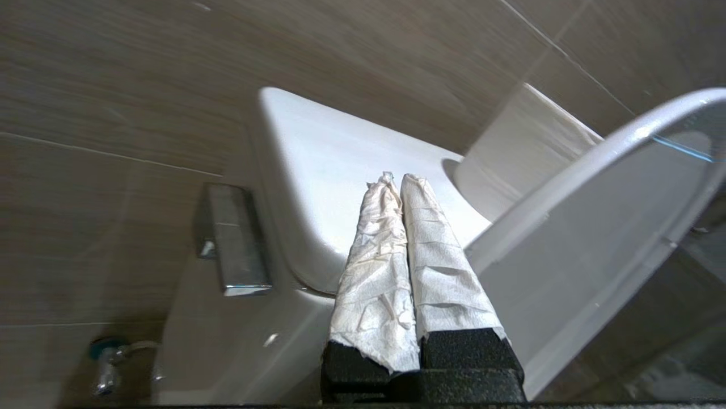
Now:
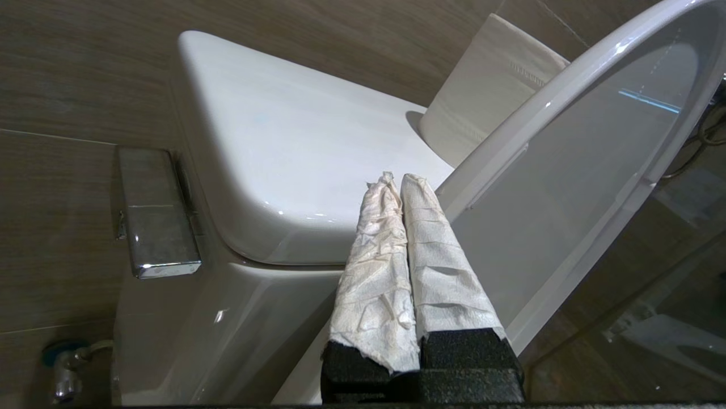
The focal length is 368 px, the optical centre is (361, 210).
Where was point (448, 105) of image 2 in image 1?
[481, 159]
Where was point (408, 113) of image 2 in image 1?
[444, 161]
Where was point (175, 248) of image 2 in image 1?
[253, 273]
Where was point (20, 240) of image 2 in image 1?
[92, 244]
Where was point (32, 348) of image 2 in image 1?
[83, 341]
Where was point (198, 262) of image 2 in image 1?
[270, 286]
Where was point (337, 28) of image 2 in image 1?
[384, 79]
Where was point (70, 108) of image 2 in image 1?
[152, 137]
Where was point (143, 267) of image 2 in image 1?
[227, 287]
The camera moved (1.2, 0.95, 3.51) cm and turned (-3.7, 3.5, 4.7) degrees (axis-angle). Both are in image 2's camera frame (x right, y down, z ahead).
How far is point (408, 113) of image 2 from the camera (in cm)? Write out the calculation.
Match in image 1: (444, 161)
Lens distortion: small
With the camera's turn undone = (444, 161) rotated by (3.7, -3.5, -4.7) degrees = (416, 132)
Disparity in y = 132 - 113 = 19 px
Pixels from centre = 132 - 210 = -78 px
Depth = (focal length · move down - pixels from centre · move ahead) / disparity = (368 · 0.95 - (-78) · 3.51) / 19 = (349.6 - (-273.78)) / 19 = 623.38 / 19 = 32.8 cm
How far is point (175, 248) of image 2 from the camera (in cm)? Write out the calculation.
Match in image 1: (253, 273)
Lens distortion: small
With the camera's turn undone = (253, 273) rotated by (3.7, -3.5, -4.7) degrees = (234, 259)
Disparity in x = 234 - 175 = 59 px
Pixels from centre = 234 - 361 = -127 px
Depth = (focal length · move right - pixels from centre · move ahead) / disparity = (368 · 1.2 - (-127) · 3.51) / 59 = (441.6 - (-445.77)) / 59 = 887.37 / 59 = 15.0 cm
